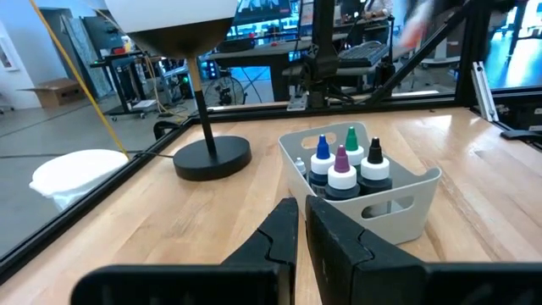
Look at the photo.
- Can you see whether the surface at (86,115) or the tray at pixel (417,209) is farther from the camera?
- The surface at (86,115)
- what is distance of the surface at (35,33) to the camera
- Approx. 4.62m
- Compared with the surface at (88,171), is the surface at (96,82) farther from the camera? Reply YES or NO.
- YES
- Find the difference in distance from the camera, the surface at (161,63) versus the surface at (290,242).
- Approx. 4.10m
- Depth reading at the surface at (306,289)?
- Approx. 0.27m
